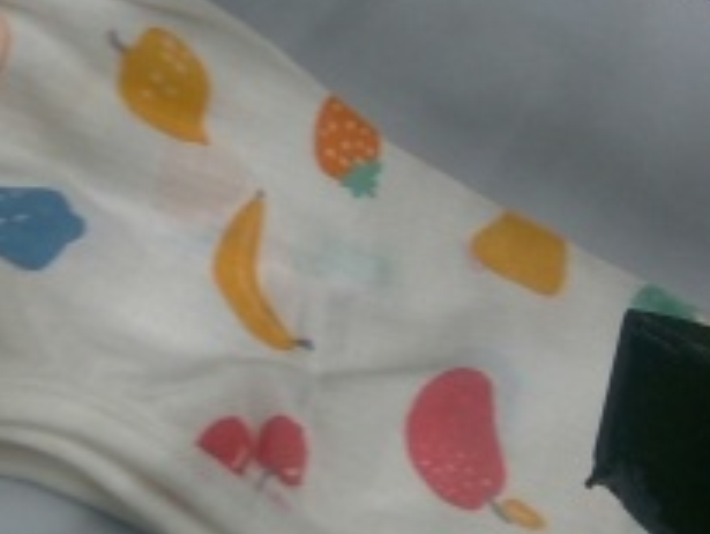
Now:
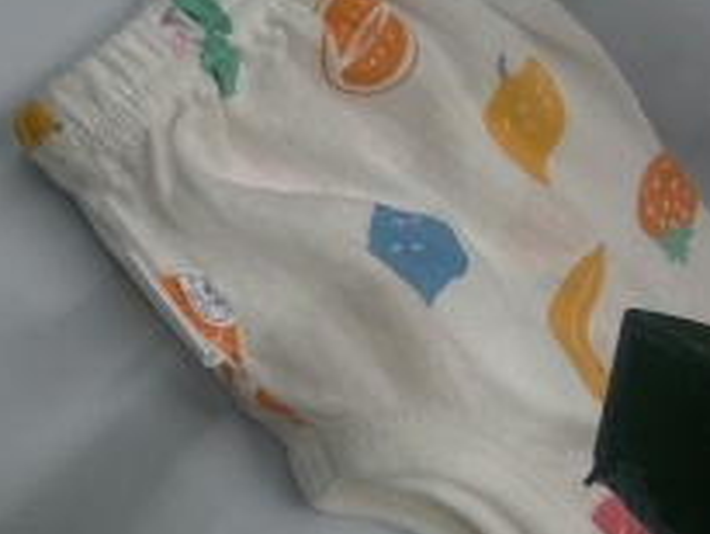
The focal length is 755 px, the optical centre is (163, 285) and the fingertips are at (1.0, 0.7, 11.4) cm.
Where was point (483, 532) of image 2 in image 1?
[77, 467]
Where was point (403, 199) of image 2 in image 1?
[21, 177]
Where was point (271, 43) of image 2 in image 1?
out of view
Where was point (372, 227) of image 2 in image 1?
out of view
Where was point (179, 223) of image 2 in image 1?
out of view
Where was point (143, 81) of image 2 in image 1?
out of view
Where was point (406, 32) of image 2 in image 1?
out of view
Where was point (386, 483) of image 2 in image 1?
out of view
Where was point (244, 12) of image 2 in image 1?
out of view
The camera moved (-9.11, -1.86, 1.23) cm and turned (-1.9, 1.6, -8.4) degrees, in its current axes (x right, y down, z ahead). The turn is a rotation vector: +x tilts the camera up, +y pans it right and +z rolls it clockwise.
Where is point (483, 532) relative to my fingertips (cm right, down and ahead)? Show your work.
Match in image 1: (77, 467)
Lens distortion: small
With the camera's turn undone = (77, 467) rotated by (1.9, -1.6, 8.4) degrees = (33, 426)
Shift in x = 33 - 483 = -450 px
Pixels from centre = 33 - 163 = -130 px
Depth = (focal length × move right - pixels from centre × move ahead) / shift = (755 × (-9.11) - (-130) × 1.23) / (-450) = (-6878.05 - (-159.9)) / (-450) = -6718.15 / (-450) = 14.9 cm
Right of the camera = (x - centre x) × depth / focal length = (483 - 163) × 14.9 / 755 = 6.3 cm
Down from the camera = (y - centre y) × depth / focal length = (532 - 285) × 14.9 / 755 = 4.9 cm
From the fingertips = (right, down, depth) - fingertips = (6.3, 4.9, 14.9) - (1.0, 0.7, 11.4) = (5.3, 4.2, 3.5) cm
Between the fingers? no
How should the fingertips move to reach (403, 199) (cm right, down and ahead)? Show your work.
Match in image 1: (21, 177)
Lens distortion: small
With the camera's turn undone = (21, 177) rotated by (1.9, -1.6, 8.4) degrees = (18, 129)
Shift in x = 18 - 403 = -385 px
Pixels from centre = 18 - 163 = -145 px
Depth = (focal length × move right - pixels from centre × move ahead) / shift = (755 × (-9.11) - (-145) × 1.23) / (-385) = (-6878.05 - (-178.35)) / (-385) = -6699.7 / (-385) = 17.4 cm
Right of the camera = (x - centre x) × depth / focal length = (403 - 163) × 17.4 / 755 = 5.5 cm
Down from the camera = (y - centre y) × depth / focal length = (199 - 285) × 17.4 / 755 = -2.0 cm
From the fingertips = (right, down, depth) - fingertips = (5.5, -2.0, 17.4) - (1.0, 0.7, 11.4) = (4.5, -2.7, 6.0) cm
Between the fingers? no
